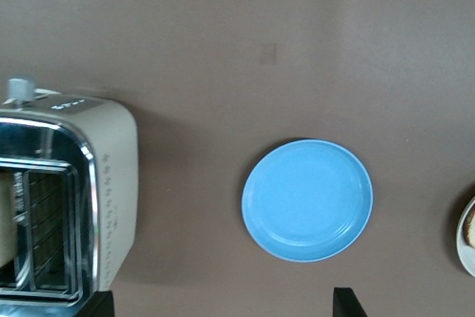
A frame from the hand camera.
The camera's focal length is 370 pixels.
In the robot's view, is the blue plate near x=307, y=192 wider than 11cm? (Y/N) Y
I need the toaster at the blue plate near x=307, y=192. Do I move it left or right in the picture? right
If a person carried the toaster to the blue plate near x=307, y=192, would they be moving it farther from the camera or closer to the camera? farther
